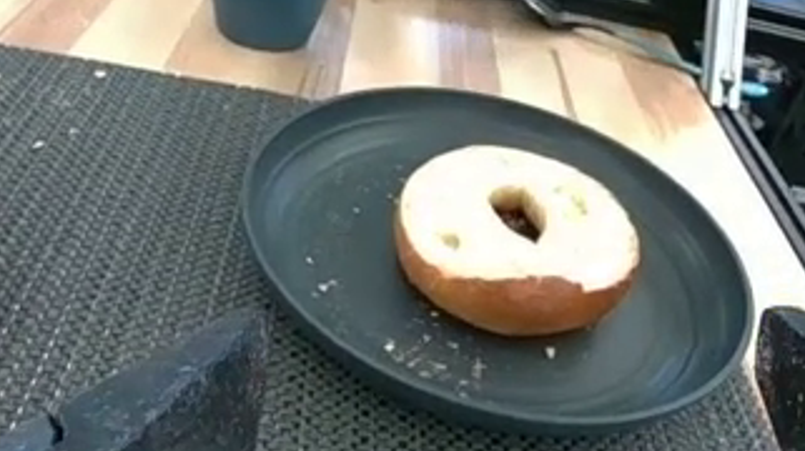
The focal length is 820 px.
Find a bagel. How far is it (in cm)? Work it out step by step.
Pixel: (527, 284)
Opposite edges: (399, 204), (630, 281)
Span in pixels = √((630 − 399)² + (281 − 204)²) = 243 px
Real span ≈ 8.9 cm
Depth = focal length × real span / span in pixels = 820 × 8.9 / 243 = 30.0 cm
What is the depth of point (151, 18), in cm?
44.0
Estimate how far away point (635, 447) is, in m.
0.269
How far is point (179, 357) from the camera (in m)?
0.089
